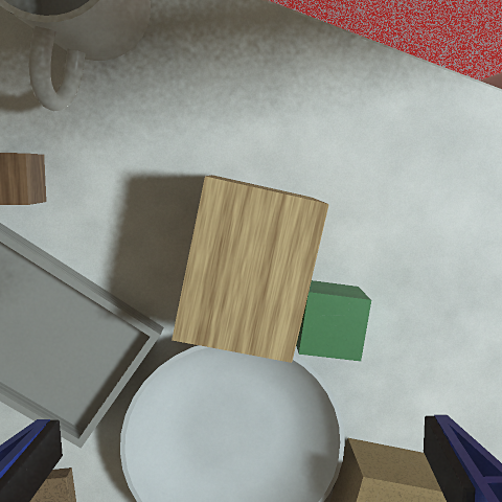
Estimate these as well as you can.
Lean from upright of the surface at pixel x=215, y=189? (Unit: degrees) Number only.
90
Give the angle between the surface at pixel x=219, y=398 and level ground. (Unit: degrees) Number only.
0
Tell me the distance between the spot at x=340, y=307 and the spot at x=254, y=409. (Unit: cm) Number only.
10.2
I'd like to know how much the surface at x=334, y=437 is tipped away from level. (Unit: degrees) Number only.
53
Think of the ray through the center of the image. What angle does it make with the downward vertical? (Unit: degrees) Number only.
9
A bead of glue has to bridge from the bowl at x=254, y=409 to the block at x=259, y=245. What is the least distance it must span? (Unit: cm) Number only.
0.4
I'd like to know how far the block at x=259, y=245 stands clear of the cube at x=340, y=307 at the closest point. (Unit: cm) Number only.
0.5
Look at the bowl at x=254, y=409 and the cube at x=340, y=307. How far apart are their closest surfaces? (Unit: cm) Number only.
0.5
